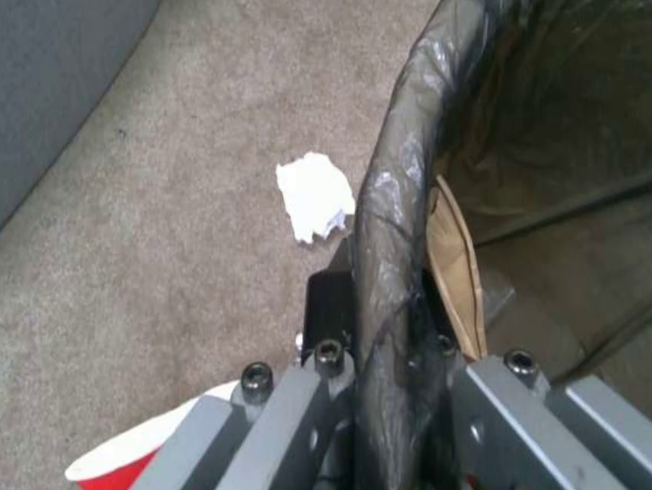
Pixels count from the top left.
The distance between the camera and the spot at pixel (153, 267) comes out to 18.3 inches.
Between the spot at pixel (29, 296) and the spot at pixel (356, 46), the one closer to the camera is the spot at pixel (29, 296).
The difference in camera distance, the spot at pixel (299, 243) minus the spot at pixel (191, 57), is -4.3 inches.
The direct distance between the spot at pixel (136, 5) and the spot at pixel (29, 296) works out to 13.7 inches.
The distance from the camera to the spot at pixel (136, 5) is 22.2 inches.
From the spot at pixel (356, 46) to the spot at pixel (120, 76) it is 15.4 inches.
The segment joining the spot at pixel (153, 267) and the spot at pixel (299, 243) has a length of 7.3 inches.
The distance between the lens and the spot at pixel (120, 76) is 22.3 inches.
